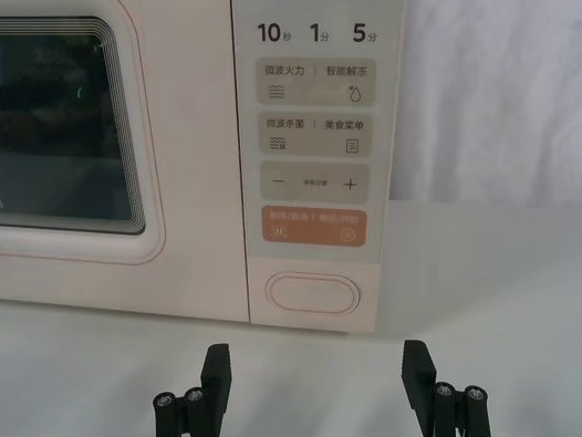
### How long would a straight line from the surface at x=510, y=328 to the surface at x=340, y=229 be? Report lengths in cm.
15.3 cm

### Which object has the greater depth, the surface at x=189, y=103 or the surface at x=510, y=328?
the surface at x=510, y=328

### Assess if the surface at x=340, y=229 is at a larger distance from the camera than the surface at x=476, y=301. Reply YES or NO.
NO

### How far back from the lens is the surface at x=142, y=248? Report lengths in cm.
27.1 cm

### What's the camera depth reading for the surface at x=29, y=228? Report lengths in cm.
28.4 cm

